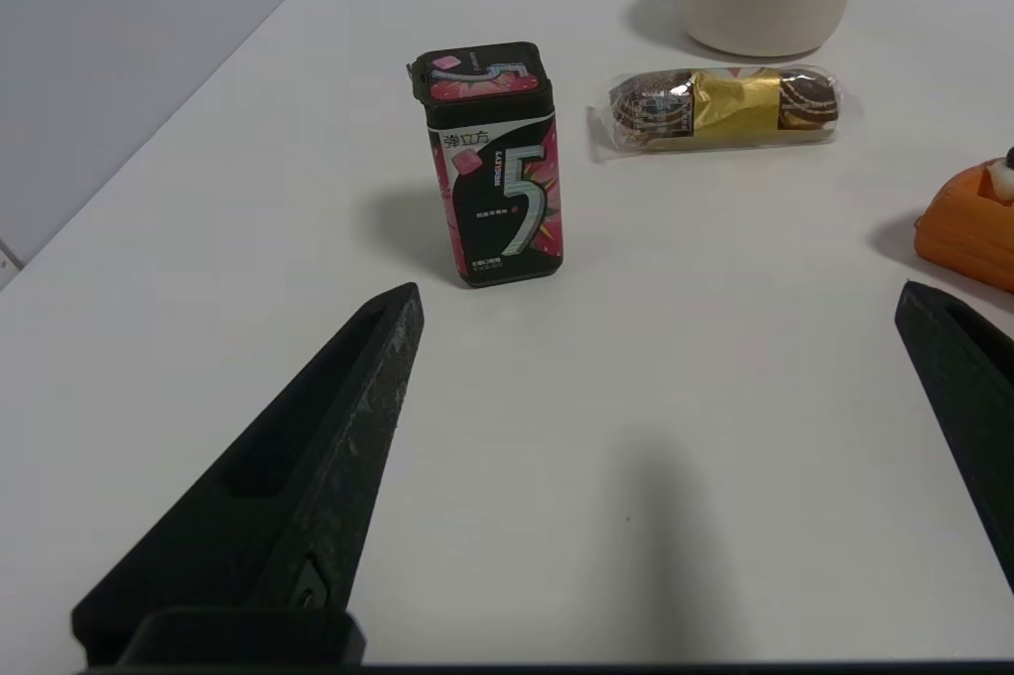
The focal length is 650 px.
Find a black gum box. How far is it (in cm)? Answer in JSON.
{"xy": [484, 92], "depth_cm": 20.3}
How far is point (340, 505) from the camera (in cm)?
8.2
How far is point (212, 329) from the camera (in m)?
0.24
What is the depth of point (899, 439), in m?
0.21
